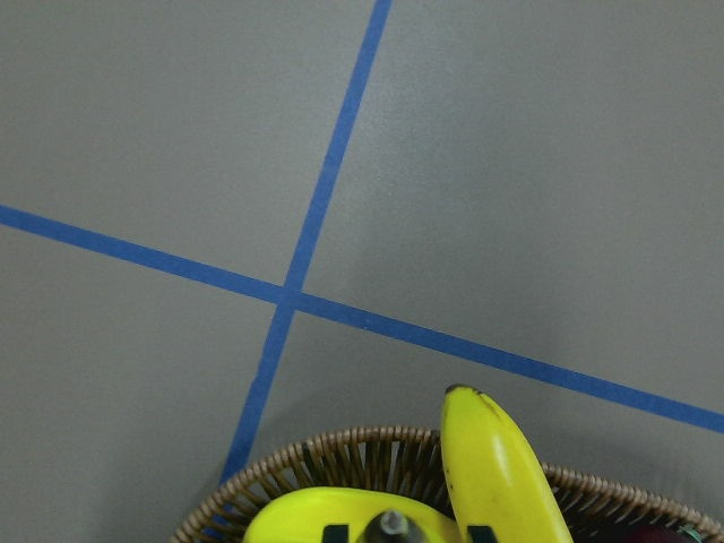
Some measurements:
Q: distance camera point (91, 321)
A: 10.8 in
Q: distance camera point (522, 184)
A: 12.3 in
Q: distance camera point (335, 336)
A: 11.1 in
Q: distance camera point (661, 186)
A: 12.5 in
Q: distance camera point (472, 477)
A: 7.5 in
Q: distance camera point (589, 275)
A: 11.8 in
